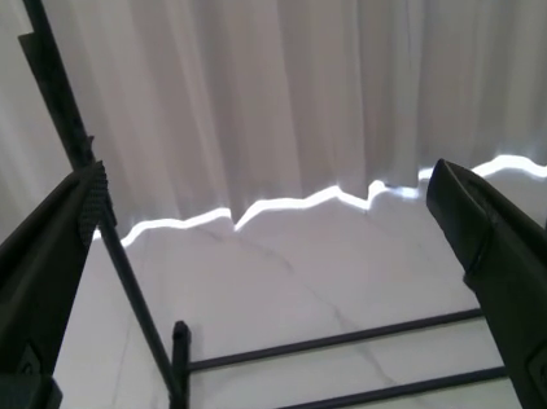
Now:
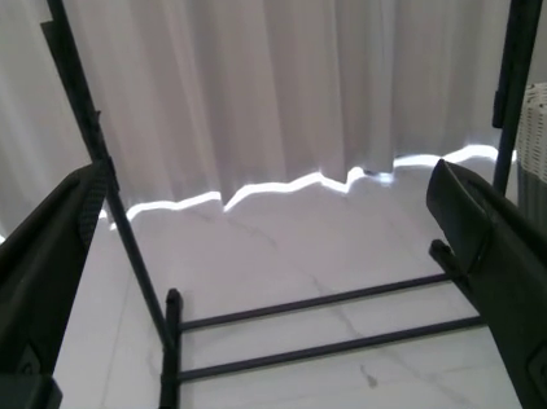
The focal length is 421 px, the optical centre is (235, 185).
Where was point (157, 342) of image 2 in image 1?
[162, 386]
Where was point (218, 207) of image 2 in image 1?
[228, 226]
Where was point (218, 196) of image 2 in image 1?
[228, 213]
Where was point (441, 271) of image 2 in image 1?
[479, 303]
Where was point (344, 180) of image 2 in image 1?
[365, 196]
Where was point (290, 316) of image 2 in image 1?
[311, 356]
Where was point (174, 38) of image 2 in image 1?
[179, 44]
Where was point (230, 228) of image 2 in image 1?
[241, 249]
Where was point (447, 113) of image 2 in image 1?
[477, 122]
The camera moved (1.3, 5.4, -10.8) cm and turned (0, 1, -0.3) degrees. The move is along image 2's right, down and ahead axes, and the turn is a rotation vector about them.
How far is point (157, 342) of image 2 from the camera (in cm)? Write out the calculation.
Match in image 1: (162, 386)
Lens distortion: small
With the camera's turn undone = (162, 386) rotated by (0, -1, 0.3) degrees = (153, 386)
Parallax in y = 386 - 342 = 44 px
Pixels from centre = 386 - 185 = 201 px
Depth = (focal length × move down - pixels from centre × move ahead) / parallax = (421 × 5.4 - 201 × (-10.8)) / 44 = (2273.4 - (-2170.8)) / 44 = 4444.2 / 44 = 101.0 cm
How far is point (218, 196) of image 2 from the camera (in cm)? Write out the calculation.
Match in image 1: (228, 213)
Lens distortion: small
With the camera's turn undone = (228, 213) rotated by (0, -1, 0.3) degrees = (221, 213)
Parallax in y = 213 - 196 = 17 px
Pixels from centre = 213 - 185 = 28 px
Depth = (focal length × move down - pixels from centre × move ahead) / parallax = (421 × 5.4 - 28 × (-10.8)) / 17 = (2273.4 - (-302.4)) / 17 = 2575.8 / 17 = 151.5 cm
